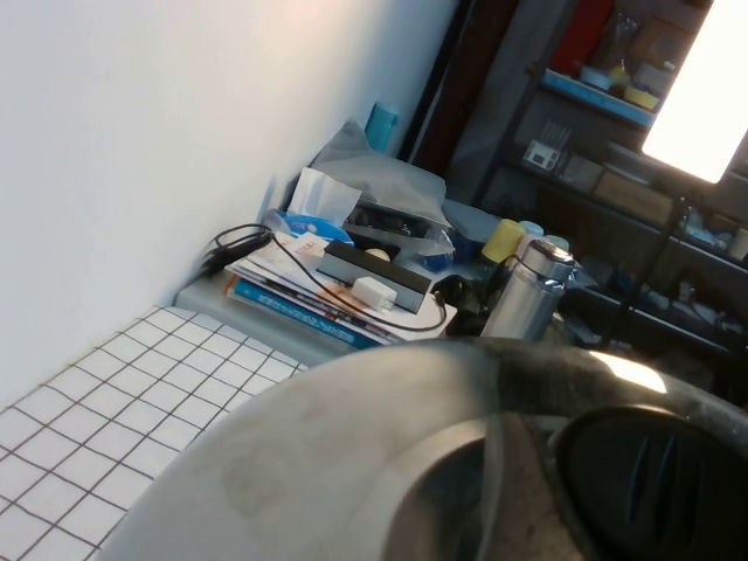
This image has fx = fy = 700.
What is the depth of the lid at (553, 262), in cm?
57.6
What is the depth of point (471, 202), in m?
1.348
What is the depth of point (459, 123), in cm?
137.7
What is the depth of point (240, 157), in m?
0.761
